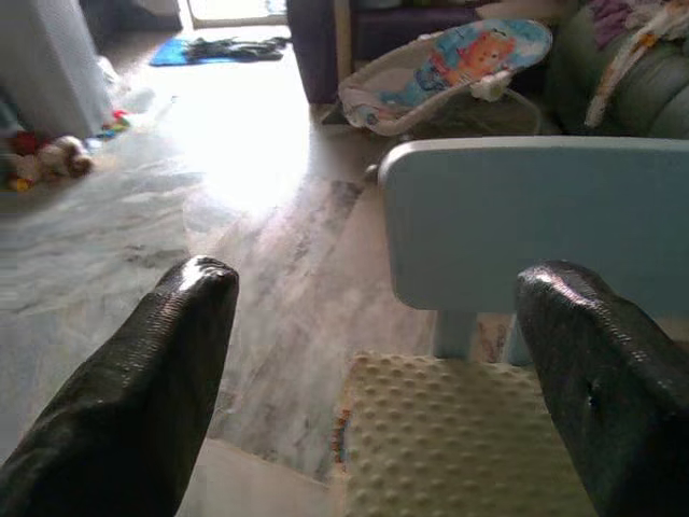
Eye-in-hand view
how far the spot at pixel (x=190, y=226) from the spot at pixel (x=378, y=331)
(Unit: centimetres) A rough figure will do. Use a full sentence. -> The distance separating the spot at pixel (x=190, y=226) and the spot at pixel (x=378, y=331) is roughly 66 cm.
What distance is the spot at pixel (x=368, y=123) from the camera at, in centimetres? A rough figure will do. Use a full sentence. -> The spot at pixel (x=368, y=123) is at a depth of 132 cm.
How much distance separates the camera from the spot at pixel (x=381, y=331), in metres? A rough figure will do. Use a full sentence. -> From the lens, the spot at pixel (x=381, y=331) is about 1.03 m away.
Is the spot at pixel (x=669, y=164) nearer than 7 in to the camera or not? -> Nope
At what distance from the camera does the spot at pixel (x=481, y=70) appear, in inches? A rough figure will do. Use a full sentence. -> Measured from the camera, the spot at pixel (x=481, y=70) is 56 in away.
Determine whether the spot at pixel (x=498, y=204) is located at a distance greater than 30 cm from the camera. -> Yep
